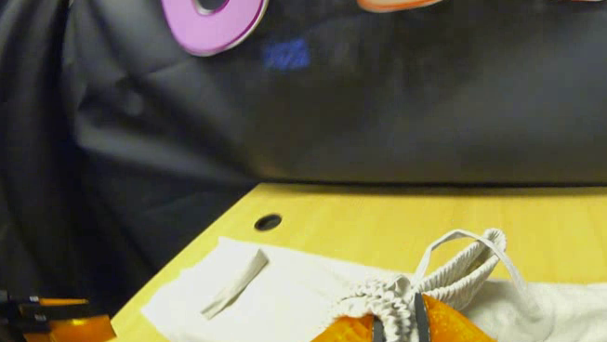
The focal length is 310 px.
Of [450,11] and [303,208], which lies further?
[303,208]

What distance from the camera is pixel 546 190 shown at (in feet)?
1.19

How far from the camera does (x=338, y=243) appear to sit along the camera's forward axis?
1.362ft

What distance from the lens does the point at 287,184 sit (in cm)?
63.7

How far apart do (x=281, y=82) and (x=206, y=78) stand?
0.543 ft

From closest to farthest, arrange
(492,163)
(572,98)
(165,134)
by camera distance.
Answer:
(572,98) → (492,163) → (165,134)

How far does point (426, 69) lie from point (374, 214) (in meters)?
0.27

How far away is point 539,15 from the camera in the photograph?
0.851 feet

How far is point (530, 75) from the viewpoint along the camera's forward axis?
0.31 m

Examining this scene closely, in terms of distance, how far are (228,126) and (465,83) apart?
45.3 centimetres

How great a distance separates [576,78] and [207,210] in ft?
2.60

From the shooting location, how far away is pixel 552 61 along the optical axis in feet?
0.93

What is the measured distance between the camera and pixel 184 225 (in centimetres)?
68.8

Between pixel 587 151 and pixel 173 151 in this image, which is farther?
pixel 173 151

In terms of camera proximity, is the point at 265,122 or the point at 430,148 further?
the point at 265,122

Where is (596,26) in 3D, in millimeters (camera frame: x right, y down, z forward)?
(382, -248, 214)

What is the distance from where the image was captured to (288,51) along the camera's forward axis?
46.8 cm

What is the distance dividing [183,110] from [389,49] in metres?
0.45

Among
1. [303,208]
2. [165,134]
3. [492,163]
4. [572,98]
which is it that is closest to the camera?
[572,98]

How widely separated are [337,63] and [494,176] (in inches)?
13.38

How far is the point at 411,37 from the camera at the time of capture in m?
0.37

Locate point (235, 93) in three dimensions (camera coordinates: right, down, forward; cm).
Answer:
(-13.8, -16.4, 54.9)

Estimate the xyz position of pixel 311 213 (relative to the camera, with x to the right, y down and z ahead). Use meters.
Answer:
(0.013, 0.081, 0.507)
